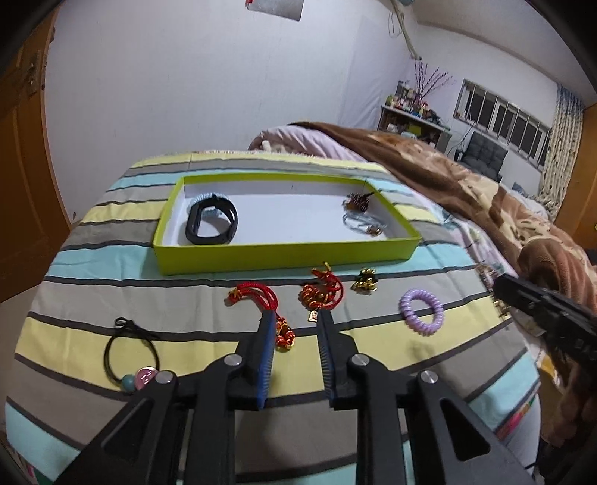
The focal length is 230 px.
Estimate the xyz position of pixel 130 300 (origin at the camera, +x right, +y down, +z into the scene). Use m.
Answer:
(-0.141, 0.038, 0.158)

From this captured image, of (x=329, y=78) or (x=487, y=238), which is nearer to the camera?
(x=487, y=238)

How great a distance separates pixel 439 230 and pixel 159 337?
0.40 m

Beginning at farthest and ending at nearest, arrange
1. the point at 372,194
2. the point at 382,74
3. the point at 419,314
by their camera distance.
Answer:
1. the point at 382,74
2. the point at 372,194
3. the point at 419,314

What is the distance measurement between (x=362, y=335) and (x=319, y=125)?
2.431ft

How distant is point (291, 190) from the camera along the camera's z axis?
32.2cm

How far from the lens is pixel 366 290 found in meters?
0.21

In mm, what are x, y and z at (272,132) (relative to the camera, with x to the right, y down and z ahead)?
(-75, -425, 700)

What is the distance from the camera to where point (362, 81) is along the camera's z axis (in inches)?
60.50

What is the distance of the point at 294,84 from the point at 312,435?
1.70 meters

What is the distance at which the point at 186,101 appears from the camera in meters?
0.92

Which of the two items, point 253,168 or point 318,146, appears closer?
point 253,168

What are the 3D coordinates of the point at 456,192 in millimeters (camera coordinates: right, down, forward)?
(569, -225, 632)

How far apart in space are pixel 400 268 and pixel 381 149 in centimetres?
60.0

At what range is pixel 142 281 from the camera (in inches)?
6.91

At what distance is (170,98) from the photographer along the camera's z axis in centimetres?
85.2

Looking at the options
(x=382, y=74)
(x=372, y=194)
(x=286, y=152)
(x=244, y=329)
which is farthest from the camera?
(x=382, y=74)

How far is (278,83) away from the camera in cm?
116.8

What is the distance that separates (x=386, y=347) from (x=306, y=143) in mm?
640

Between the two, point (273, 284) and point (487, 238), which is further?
point (487, 238)

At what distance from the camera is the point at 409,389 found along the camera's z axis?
2.50 inches

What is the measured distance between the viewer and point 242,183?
298 millimetres

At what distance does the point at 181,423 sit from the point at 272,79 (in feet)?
5.21
